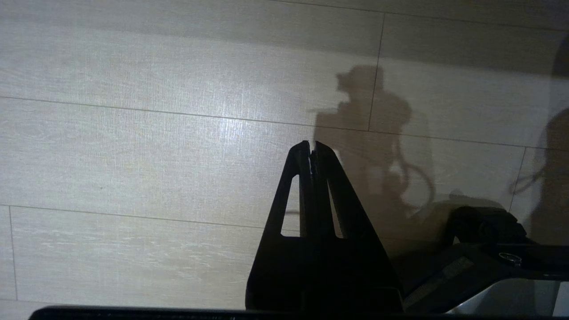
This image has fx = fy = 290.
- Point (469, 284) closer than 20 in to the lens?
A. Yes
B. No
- A.
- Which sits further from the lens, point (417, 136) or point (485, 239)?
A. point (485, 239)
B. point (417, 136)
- B.
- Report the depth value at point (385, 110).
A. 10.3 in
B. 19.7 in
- B.
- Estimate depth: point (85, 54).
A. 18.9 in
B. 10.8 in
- A.
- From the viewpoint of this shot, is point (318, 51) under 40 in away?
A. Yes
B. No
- A.
